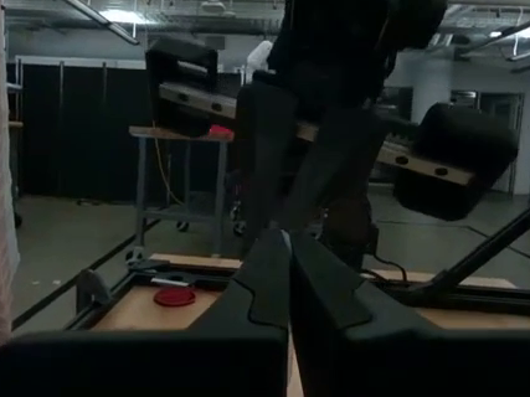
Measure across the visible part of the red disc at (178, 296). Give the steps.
Physical span ~ 6.4 cm
Endpoints: (154, 296), (195, 296)
Span in pixels = 195 - 154 = 41 px
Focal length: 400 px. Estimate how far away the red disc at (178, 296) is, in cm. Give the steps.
Depth = focal length * physical span / span in pixels = 400 * 6.4 / 41 = 62.4 cm
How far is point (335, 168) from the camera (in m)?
0.179
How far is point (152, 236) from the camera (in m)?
3.468
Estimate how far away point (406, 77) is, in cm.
547.4
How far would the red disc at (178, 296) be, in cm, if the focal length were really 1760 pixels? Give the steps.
Depth = focal length * physical span / span in pixels = 1760 * 6.4 / 41 = 274.7 cm
